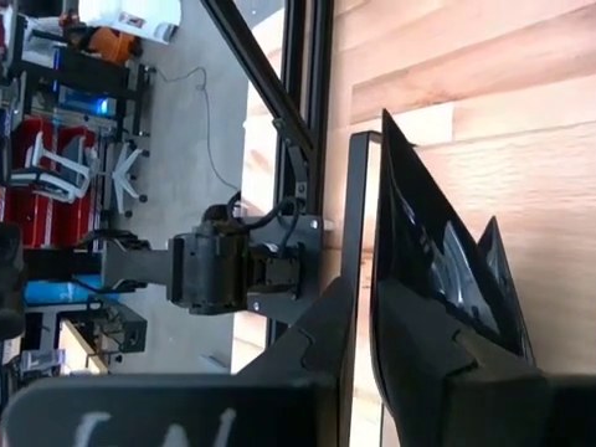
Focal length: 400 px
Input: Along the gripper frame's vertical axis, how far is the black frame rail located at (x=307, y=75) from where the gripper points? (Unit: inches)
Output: up by 2.5 inches
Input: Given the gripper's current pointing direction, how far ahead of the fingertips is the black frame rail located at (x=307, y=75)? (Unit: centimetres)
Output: 42.1 centimetres
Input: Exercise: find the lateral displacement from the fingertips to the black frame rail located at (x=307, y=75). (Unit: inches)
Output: left by 1.5 inches
